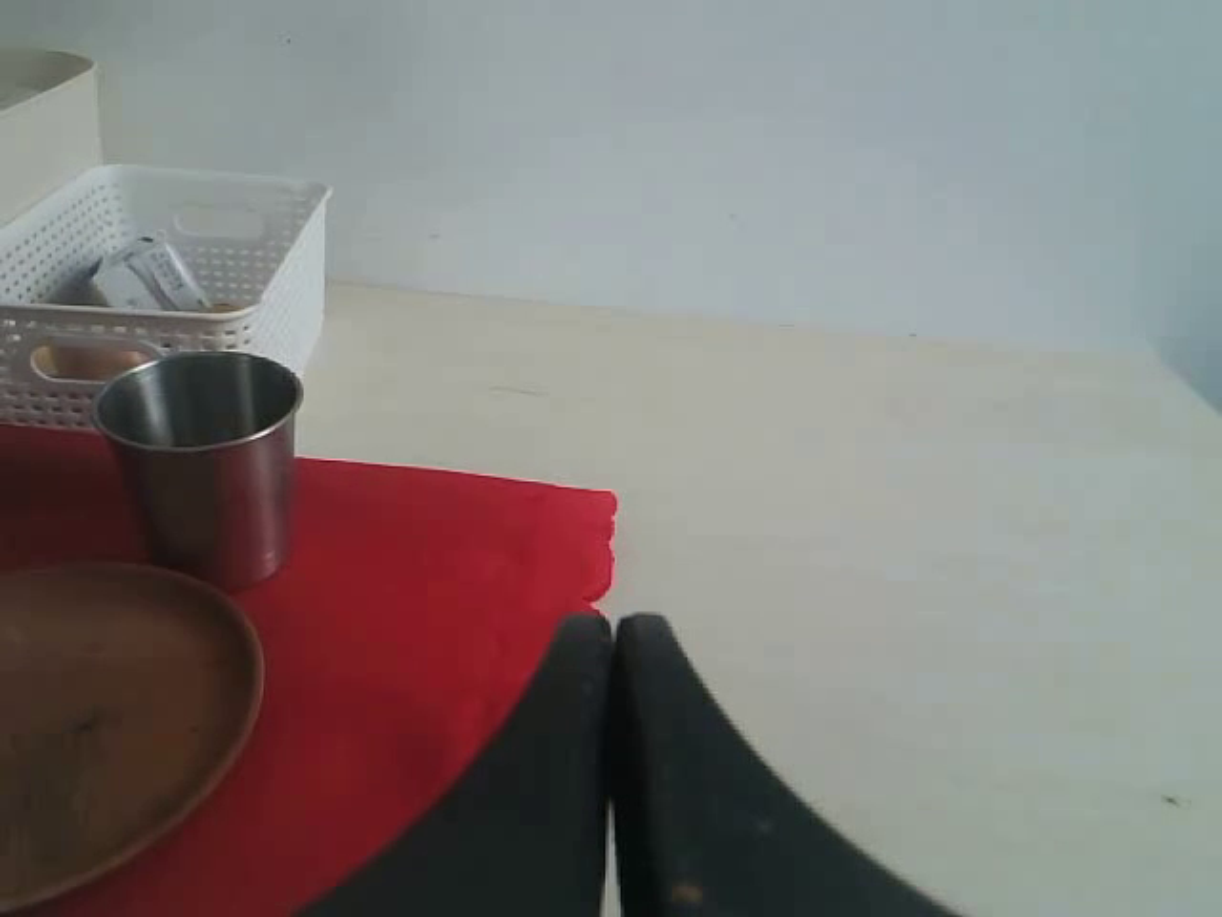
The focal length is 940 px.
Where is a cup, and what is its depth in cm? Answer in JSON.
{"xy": [197, 425], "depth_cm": 41.4}
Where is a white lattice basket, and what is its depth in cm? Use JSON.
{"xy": [249, 234], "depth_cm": 62.2}
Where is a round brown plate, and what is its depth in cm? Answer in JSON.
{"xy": [128, 663], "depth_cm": 34.9}
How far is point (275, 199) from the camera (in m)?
0.613
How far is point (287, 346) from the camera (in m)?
0.522
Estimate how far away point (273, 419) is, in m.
0.405
